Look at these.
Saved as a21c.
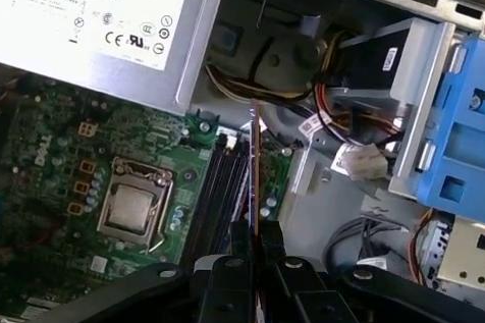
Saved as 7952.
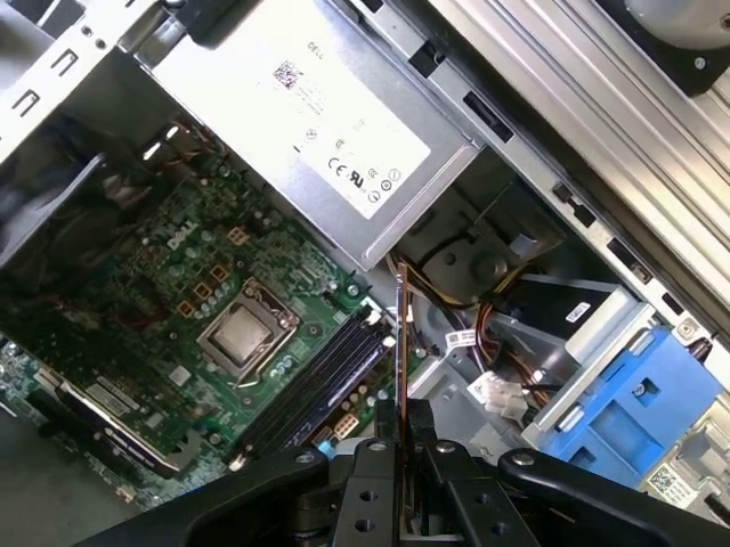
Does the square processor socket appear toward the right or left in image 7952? Left.
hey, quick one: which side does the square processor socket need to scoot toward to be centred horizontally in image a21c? Right.
